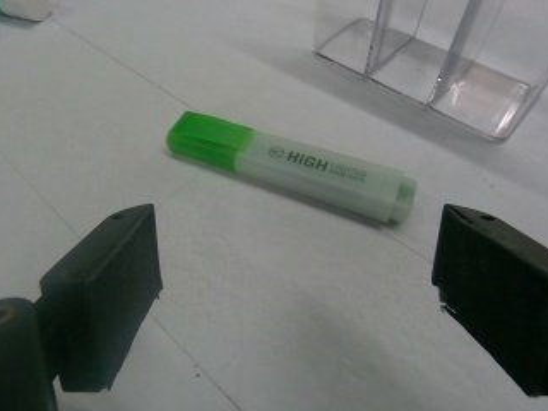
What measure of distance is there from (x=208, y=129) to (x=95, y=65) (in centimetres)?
11.7

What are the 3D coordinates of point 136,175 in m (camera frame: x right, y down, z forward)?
(-0.071, -0.015, 0.188)

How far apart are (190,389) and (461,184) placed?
15.1 cm

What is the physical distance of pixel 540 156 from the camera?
19.2 centimetres

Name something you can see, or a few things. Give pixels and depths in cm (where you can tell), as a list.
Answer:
- clear plastic organiser (456, 55)
- glue stick (7, 5)
- green highlighter (290, 165): 17.3 cm

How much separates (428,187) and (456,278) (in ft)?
0.331

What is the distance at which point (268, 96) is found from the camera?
221 millimetres

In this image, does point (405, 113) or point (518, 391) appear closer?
point (518, 391)

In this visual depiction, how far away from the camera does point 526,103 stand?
0.609 ft

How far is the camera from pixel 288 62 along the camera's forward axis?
23.9cm

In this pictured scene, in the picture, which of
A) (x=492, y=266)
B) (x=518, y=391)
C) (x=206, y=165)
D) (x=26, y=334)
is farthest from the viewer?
(x=206, y=165)

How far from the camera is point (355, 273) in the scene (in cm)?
15.7

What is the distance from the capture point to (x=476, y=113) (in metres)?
0.210

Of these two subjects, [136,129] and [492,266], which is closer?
[492,266]

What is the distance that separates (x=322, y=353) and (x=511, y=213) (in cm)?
10.9

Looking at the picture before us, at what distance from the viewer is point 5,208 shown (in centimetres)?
17.8

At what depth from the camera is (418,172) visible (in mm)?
187

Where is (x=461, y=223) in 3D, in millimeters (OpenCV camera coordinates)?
(43, 4, 87)
